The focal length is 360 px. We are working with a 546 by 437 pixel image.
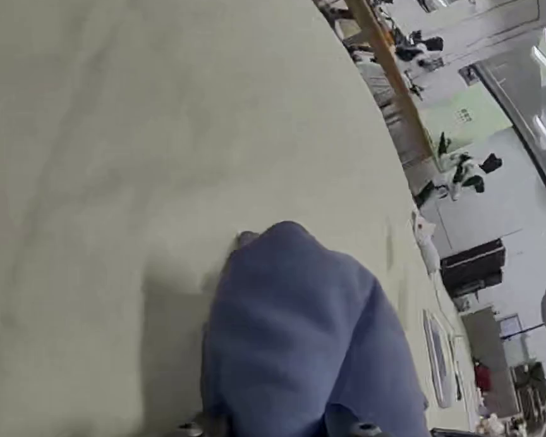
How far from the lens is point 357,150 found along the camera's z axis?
0.526 m

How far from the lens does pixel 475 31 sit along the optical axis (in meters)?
5.670

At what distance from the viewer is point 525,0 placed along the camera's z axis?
4.985m

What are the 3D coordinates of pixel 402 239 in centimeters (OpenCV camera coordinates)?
(21.5, 3.2, 57.3)

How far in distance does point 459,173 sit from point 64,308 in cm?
437.4

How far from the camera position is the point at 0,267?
6.8 cm

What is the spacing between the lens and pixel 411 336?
40.5 cm

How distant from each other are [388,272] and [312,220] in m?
0.198

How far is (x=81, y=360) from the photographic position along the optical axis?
0.078 meters

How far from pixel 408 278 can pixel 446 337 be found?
225 mm

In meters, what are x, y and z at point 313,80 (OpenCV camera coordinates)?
(0.053, -0.181, 0.449)

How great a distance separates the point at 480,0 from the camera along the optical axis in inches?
213.72

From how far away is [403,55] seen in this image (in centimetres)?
409.7

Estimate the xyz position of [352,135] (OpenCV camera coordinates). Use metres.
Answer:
(0.120, -0.128, 0.531)

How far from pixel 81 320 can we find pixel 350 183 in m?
0.351

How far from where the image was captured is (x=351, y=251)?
0.305m

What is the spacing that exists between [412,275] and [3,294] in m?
0.564

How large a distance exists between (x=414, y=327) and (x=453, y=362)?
279 millimetres
